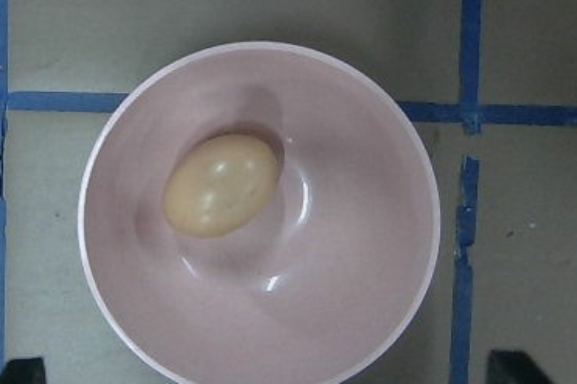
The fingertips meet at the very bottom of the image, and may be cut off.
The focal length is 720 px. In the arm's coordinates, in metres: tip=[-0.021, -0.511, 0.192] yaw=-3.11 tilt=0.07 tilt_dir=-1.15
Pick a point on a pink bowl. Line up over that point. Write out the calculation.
Pink bowl: at (271, 311)
Going straight down, the gripper lands at: (243, 226)
Gap right in the image ≈ 0.014 m
Gap up in the image ≈ -0.044 m
Image right, in the arm's axes = (cos(yaw), sin(yaw)) = (cos(-3.11), sin(-3.11)) = (-1.000, -0.032)
Image up, in the arm's axes = (-sin(yaw), cos(yaw)) = (0.032, -1.000)
Move = gap right * image right + gap up * image up = 0.014 * (-1.000, -0.032) + (-0.044) * (0.032, -1.000) = (-0.015, 0.044) m
New position = tip + move = (-0.021, -0.511) + (-0.015, 0.044) = (-0.036, -0.467) m
Length of the move = sqrt((-0.015)^2 + 0.044^2) = 0.046 m
Lined up before moving (within 0.02 m)? 0.046 >= 0.02, so no
